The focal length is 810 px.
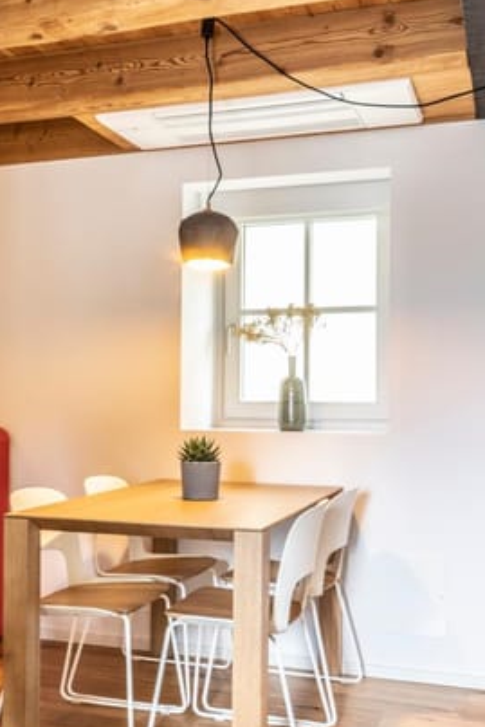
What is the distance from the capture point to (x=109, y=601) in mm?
2690

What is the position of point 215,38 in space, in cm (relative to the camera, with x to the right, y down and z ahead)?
(-11, -124, 316)

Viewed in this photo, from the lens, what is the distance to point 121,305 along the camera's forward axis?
384 centimetres

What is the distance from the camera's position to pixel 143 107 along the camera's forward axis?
3339 mm

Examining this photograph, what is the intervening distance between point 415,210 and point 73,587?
2.06 meters

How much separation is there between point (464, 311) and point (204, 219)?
1193mm

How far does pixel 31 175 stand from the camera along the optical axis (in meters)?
3.98

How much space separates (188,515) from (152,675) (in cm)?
118

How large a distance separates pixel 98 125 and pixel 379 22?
4.24 feet

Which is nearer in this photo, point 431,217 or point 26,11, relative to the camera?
point 26,11

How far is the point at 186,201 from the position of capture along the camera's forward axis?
3803mm

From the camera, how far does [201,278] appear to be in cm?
382

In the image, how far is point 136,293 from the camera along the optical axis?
383 cm

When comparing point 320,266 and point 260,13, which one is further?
point 320,266

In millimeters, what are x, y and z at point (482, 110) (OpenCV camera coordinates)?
(952, -1001, 3284)

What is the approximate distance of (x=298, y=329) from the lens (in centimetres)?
379

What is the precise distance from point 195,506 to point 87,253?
160 cm

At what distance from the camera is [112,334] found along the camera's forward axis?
385cm

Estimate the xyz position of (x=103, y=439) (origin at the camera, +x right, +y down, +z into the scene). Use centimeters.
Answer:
(-66, 36, 384)

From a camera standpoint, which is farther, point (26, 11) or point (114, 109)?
point (114, 109)

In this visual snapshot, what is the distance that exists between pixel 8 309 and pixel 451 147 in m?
2.20
